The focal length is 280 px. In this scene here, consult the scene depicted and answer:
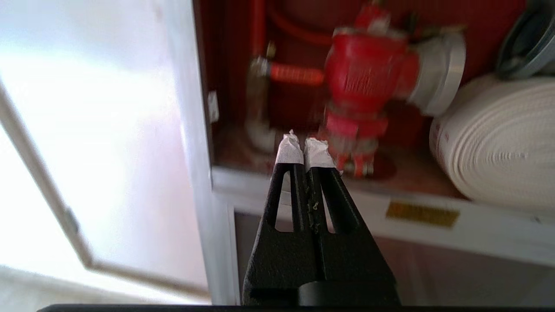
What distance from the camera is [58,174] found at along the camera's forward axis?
0.87 meters

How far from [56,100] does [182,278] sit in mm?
728

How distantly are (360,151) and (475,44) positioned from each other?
21.9 centimetres

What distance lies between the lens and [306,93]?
0.49 metres

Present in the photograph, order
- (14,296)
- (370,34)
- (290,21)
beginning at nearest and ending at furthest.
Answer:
(370,34) < (290,21) < (14,296)

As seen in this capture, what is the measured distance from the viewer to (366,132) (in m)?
0.39

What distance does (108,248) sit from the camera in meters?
1.05

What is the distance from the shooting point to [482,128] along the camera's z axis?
34.4 cm

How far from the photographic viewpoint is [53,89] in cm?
68.5

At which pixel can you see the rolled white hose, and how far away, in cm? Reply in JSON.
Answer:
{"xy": [499, 142], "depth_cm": 34.7}

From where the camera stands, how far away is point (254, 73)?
400 mm

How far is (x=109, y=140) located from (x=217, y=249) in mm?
446

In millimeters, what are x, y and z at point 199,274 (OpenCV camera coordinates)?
(-287, 425, 1017)

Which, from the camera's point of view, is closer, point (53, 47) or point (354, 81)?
point (354, 81)

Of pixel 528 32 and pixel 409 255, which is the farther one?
pixel 409 255

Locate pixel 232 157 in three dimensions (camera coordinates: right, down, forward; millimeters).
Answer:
(-75, 1, 460)

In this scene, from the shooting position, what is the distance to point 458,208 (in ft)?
1.22

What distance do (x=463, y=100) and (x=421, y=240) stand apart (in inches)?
8.13
